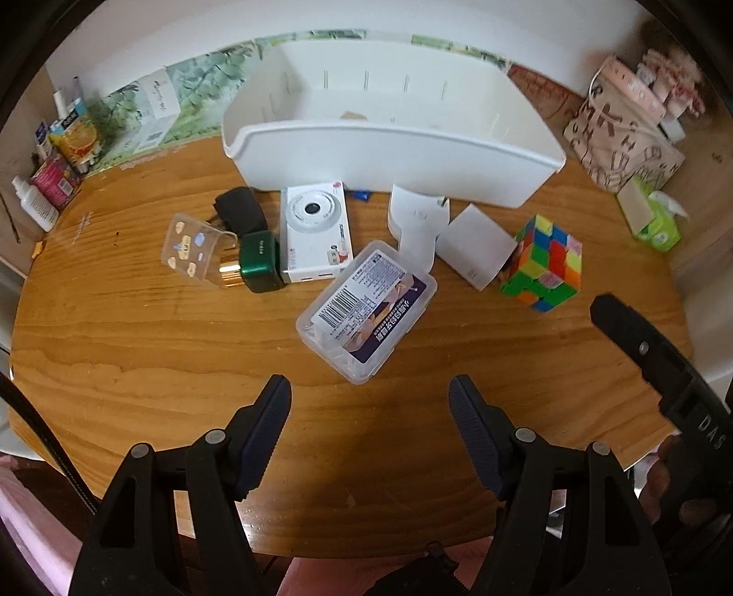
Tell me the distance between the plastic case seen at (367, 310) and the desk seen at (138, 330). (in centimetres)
21

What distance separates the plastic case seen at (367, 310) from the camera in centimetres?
18

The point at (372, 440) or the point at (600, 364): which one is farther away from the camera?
point at (600, 364)

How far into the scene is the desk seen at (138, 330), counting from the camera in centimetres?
19

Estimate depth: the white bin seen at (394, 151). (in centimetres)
20

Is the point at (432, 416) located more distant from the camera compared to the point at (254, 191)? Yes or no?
no

